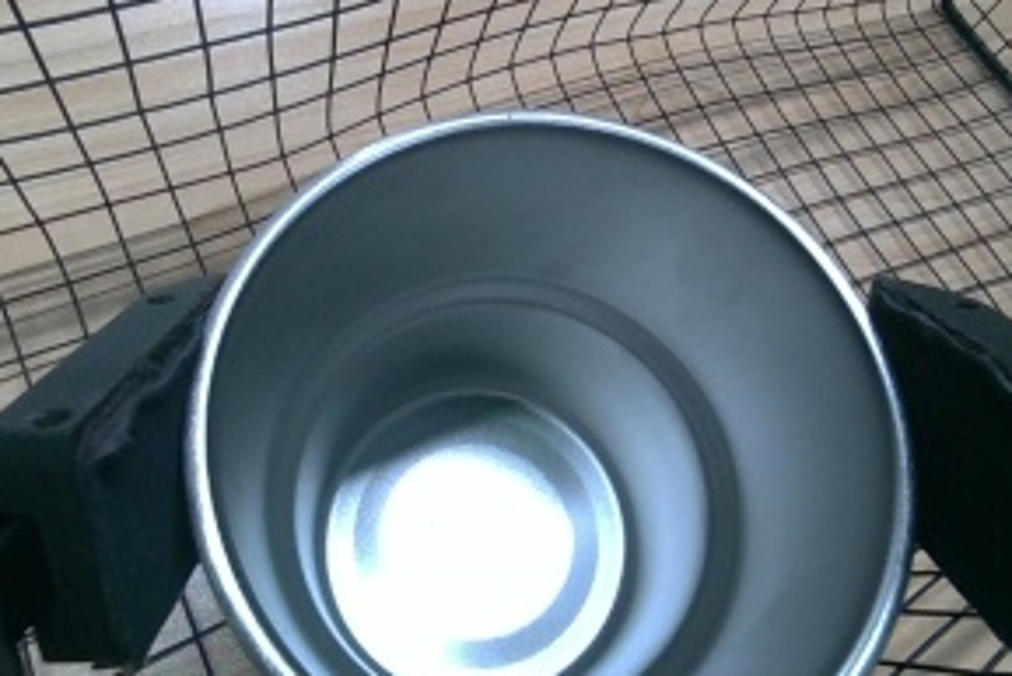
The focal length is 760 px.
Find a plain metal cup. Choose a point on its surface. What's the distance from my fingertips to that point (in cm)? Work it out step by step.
Where the fingertips would meet: at (573, 373), depth ≈ 11.2 cm
Plain metal cup: at (551, 492), depth ≈ 12.5 cm
Ahead = object depth − fingertip depth = 12.5 − 11.2 = 1.3 cm
Right of the fingertips ≈ -0.2 cm
Down from the fingertips ≈ 2.0 cm
Straight-line distance = √(ahead² + right² + down²) = √(1.3² + (-0.2)² + 2.0²) = 2.4 cm
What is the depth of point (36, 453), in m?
0.064
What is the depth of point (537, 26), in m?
0.221
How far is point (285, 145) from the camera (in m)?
0.186
